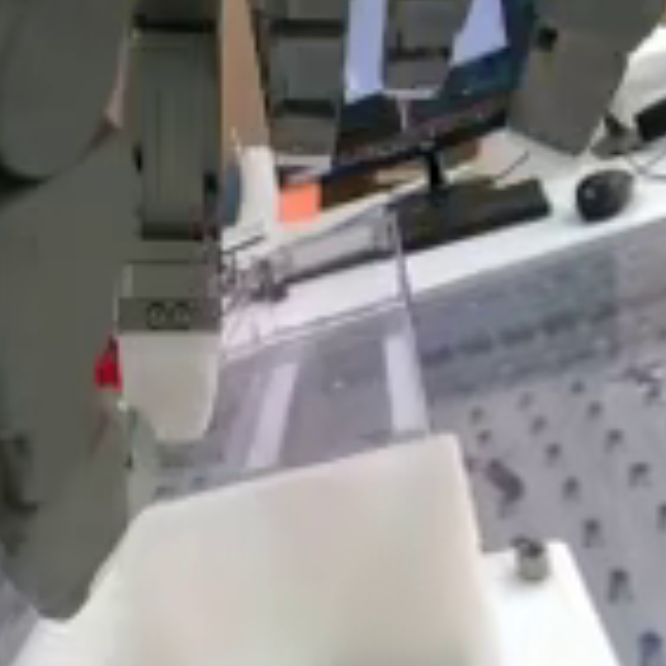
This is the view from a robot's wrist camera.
Tell me the depth offset from pixel x=531, y=342 to pixel x=654, y=59. Roughly is fine. Write numbers in words.
Seventy-two centimetres.
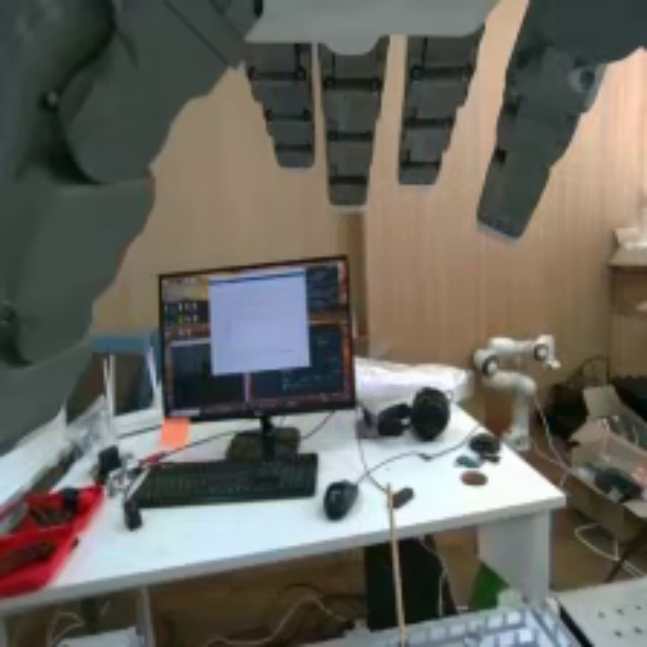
Tell me the depth offset from the mouse @ x=339, y=501 to the black keyboard @ x=223, y=483. Roughly is fine. Write numbers in words.
Thirteen centimetres.
